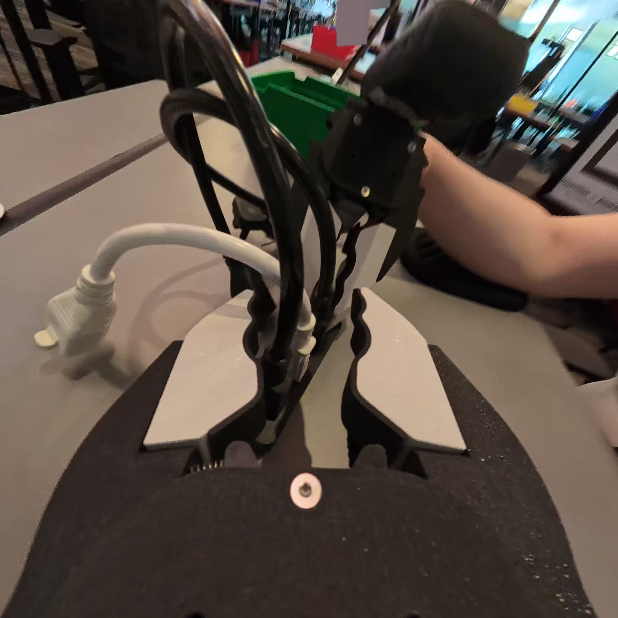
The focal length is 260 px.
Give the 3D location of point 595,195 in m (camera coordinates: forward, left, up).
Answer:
(0.608, -0.673, 0.265)

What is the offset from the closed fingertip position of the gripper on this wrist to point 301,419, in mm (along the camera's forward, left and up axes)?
(42, 5, -87)

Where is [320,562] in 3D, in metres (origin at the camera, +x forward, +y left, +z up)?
(0.041, -0.002, -0.040)

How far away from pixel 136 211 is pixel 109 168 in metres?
0.101

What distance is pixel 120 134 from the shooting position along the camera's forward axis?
38.5 cm

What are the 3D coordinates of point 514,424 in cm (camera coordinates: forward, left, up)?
(22.9, -18.2, -10.2)

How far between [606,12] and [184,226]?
23.078 feet

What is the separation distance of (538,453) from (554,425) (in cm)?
4.4

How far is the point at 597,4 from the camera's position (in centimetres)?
371.1

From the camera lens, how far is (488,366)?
10.54 inches

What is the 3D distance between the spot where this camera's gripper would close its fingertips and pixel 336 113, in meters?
0.121

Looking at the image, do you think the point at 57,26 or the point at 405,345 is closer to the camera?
the point at 405,345

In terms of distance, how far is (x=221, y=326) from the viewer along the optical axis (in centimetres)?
9.9

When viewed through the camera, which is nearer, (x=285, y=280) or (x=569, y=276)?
(x=285, y=280)

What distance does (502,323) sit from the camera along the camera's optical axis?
32.1 cm

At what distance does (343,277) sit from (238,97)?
0.447ft

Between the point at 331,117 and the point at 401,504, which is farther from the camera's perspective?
the point at 331,117

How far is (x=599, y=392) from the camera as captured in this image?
1.236 feet

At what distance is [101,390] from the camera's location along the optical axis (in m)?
0.165

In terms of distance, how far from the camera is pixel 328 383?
0.209 m

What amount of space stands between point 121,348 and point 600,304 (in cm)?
261.9

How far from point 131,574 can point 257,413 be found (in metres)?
0.037

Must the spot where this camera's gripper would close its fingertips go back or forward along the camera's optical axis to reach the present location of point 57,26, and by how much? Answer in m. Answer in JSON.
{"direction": "forward", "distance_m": 2.791}

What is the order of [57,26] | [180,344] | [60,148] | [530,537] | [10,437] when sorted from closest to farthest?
1. [530,537]
2. [180,344]
3. [10,437]
4. [60,148]
5. [57,26]

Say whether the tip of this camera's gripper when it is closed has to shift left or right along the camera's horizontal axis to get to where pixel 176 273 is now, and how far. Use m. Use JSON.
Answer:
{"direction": "left", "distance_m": 0.124}

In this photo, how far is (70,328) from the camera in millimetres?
141

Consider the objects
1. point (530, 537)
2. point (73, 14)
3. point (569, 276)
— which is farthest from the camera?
point (73, 14)
